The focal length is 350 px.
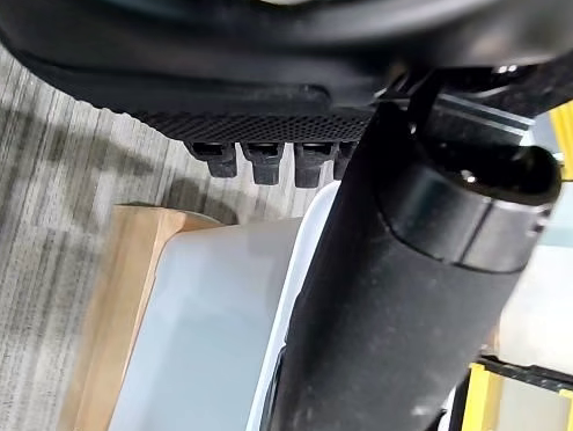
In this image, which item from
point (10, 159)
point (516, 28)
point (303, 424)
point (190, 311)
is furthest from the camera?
point (10, 159)

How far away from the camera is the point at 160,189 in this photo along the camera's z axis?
0.703 metres

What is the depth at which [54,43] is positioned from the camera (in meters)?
0.053

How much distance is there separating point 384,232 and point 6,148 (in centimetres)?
64.4

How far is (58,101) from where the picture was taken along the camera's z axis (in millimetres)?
569

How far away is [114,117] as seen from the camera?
630mm

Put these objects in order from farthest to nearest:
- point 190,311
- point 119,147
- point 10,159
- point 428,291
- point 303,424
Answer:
point 119,147
point 10,159
point 190,311
point 303,424
point 428,291

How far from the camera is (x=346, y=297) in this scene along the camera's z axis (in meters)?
0.072

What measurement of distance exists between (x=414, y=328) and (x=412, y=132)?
0.039 meters

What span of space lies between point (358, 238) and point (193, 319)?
1.234 feet

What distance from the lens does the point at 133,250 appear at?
540mm

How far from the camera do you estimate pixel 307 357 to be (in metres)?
0.084

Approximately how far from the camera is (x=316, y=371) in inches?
3.26

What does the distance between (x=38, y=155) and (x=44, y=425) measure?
1.449ft

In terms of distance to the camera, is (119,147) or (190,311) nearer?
(190,311)

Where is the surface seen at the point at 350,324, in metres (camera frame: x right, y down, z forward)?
(0.014, 0.023, 0.074)

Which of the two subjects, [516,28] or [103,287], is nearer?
[516,28]

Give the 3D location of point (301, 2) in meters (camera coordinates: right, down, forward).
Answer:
(0.002, -0.028, 0.045)

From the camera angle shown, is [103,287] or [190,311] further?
[103,287]

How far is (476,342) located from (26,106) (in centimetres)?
66.8

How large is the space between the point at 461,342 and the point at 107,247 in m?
0.625

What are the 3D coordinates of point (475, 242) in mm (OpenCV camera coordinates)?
(33, 5, 61)

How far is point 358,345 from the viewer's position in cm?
7.6
